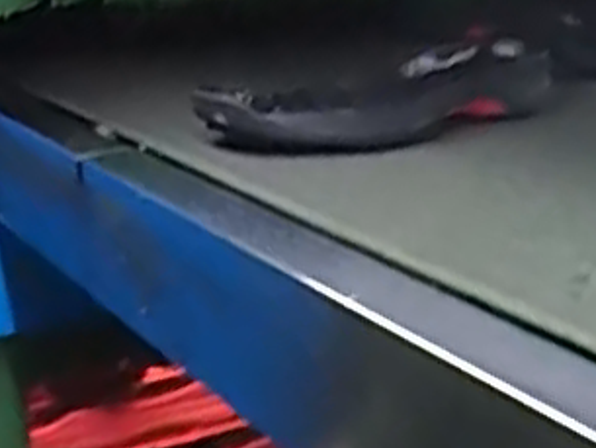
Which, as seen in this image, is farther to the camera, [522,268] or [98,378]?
[98,378]

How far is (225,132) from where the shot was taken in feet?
2.646

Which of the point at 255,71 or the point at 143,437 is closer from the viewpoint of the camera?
the point at 255,71

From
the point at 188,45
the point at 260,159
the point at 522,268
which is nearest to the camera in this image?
the point at 522,268

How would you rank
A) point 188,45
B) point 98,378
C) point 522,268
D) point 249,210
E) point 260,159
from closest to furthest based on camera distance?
point 522,268
point 249,210
point 260,159
point 188,45
point 98,378

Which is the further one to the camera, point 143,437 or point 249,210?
point 143,437

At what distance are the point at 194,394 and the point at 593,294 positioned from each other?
3.641ft

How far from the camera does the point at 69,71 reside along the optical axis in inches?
47.45

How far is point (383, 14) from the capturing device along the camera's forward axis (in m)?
1.332

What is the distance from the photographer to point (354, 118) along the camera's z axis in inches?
32.21

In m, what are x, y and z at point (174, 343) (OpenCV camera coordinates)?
(-0.075, 0.073, 0.754)

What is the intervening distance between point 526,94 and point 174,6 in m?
0.426

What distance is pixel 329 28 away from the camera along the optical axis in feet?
4.314

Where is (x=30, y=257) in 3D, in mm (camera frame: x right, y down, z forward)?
(-229, 29, 1075)

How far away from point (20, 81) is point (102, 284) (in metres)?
0.447

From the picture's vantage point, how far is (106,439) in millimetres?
1537

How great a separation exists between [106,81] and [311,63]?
0.228 metres

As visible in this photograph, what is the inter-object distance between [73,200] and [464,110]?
28.2 centimetres

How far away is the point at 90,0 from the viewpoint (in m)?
1.142

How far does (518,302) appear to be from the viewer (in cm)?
52.2

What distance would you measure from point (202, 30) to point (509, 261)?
0.737m

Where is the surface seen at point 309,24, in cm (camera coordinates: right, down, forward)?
(1.3, -21.2, 130.3)

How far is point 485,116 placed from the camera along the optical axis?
0.880 m
